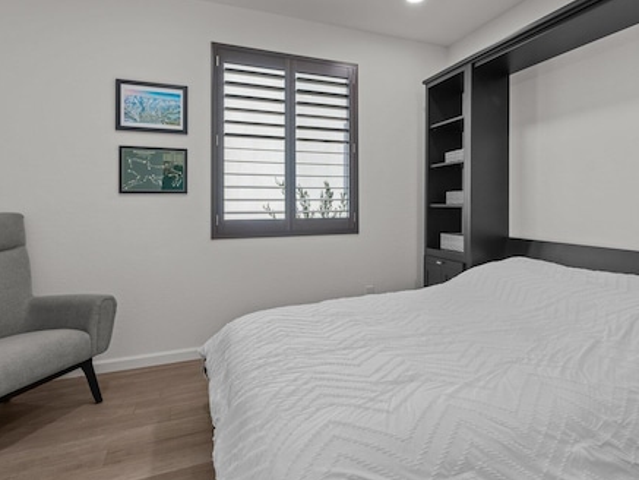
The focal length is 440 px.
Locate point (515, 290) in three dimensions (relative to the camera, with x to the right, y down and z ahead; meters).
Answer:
(1.10, 0.28, 2.36)

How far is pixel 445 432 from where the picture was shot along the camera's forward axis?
3.89ft

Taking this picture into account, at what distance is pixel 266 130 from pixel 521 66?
1995 mm

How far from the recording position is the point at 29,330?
9.47ft

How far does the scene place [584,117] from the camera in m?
2.59

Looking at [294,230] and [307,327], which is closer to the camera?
[307,327]

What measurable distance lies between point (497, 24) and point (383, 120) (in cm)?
120

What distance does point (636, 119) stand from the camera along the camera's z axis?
226 centimetres

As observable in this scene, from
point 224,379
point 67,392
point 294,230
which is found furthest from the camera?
point 294,230

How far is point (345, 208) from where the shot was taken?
3.79m

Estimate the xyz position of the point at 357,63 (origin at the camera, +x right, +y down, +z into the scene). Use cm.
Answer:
(34, -153, 371)

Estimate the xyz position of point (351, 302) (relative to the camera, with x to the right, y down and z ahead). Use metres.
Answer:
(0.19, 0.34, 2.47)

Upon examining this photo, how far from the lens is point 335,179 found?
3.75 meters

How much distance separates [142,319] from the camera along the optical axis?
335cm

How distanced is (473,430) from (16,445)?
2233 mm

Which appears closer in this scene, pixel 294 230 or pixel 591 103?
pixel 591 103

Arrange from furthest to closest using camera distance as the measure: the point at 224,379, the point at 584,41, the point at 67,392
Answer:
the point at 67,392 > the point at 584,41 > the point at 224,379

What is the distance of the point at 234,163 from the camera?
349cm

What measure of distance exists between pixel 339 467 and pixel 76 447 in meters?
1.75

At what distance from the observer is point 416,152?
3943 mm

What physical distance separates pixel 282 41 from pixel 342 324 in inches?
98.3

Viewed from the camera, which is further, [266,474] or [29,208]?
[29,208]

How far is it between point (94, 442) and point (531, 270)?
2501 millimetres
